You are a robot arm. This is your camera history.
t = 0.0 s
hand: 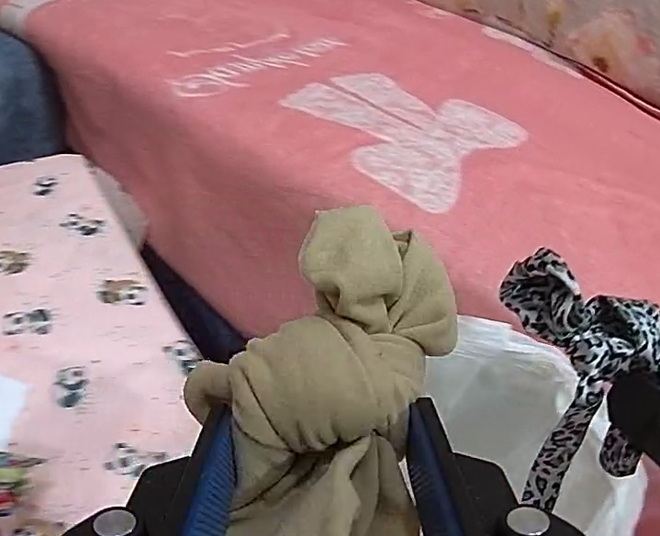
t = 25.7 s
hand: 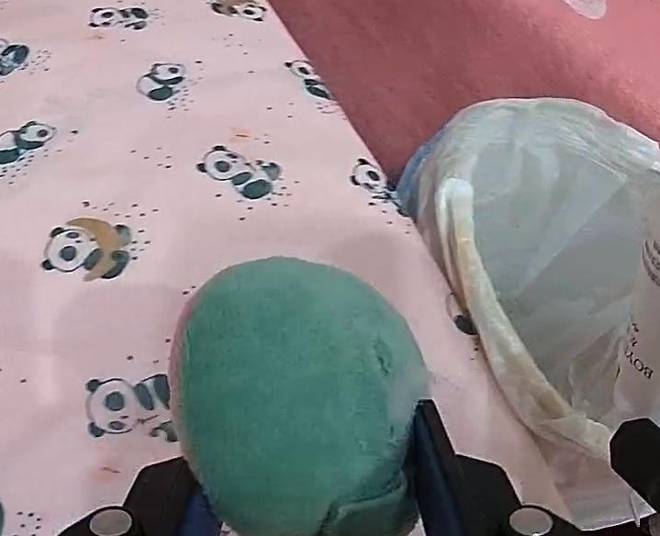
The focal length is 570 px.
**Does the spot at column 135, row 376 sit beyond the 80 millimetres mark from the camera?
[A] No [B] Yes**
B

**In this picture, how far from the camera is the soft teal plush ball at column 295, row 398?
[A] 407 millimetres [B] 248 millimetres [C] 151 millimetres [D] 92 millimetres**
D

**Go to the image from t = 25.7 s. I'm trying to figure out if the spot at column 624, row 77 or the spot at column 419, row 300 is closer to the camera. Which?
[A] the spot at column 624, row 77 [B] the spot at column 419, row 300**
B

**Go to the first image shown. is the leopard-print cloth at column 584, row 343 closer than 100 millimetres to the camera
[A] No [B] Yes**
A

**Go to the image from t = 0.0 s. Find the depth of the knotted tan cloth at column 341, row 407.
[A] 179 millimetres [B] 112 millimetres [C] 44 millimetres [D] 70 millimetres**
B

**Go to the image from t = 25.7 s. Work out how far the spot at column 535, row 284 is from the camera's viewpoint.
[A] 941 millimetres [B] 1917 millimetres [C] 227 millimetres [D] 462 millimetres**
D

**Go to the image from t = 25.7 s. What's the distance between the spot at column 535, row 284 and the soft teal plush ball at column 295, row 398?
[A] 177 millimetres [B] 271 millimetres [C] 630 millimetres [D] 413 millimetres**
D

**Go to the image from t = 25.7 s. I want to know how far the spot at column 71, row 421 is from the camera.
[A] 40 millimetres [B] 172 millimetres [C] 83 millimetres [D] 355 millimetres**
B

